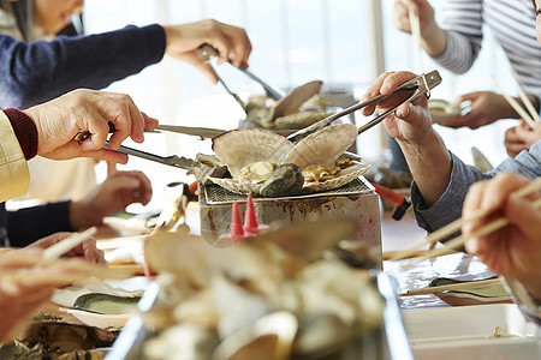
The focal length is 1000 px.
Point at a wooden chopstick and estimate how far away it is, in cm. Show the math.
Location: (453, 287)
Endpoints: (400, 294), (500, 281)
Span in pixels = √((500 − 400)² + (294 − 281)²) = 101 px
Actual span ≈ 13.3 cm
Distance = focal length × actual span / span in pixels = 1000 × 13.3 / 101 = 131.7 cm
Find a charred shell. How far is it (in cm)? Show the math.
Location: (283, 181)
Endpoints: (260, 192), (301, 173)
Span in pixels = √((301 − 260)² + (192 − 173)²) = 45 px
Actual span ≈ 5.8 cm
Distance = focal length × actual span / span in pixels = 1000 × 5.8 / 45 = 128.9 cm
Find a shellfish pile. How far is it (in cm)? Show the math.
Location: (286, 161)
Endpoints: (208, 177), (367, 166)
Span in pixels = √((367 − 208)² + (177 − 166)²) = 159 px
Actual span ≈ 22.0 cm
Distance = focal length × actual span / span in pixels = 1000 × 22.0 / 159 = 138.4 cm
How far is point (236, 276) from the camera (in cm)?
90.0
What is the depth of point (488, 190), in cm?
93.5
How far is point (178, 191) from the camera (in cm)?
170.8
